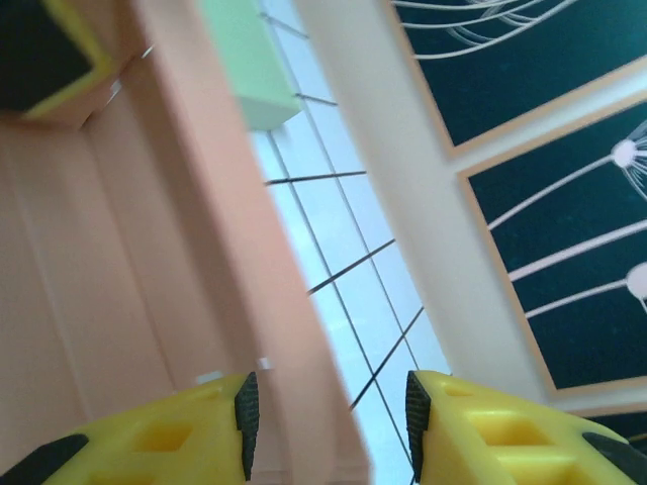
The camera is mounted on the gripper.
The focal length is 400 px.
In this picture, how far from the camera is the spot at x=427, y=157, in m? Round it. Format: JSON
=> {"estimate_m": 0.54}
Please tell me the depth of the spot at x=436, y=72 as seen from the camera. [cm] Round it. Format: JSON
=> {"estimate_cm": 52}
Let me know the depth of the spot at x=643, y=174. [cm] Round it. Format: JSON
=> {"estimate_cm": 44}
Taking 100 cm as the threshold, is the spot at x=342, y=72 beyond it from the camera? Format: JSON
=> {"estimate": false}
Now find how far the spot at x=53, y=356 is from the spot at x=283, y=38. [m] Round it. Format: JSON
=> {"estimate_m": 0.43}
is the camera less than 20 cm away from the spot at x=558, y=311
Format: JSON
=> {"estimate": false}
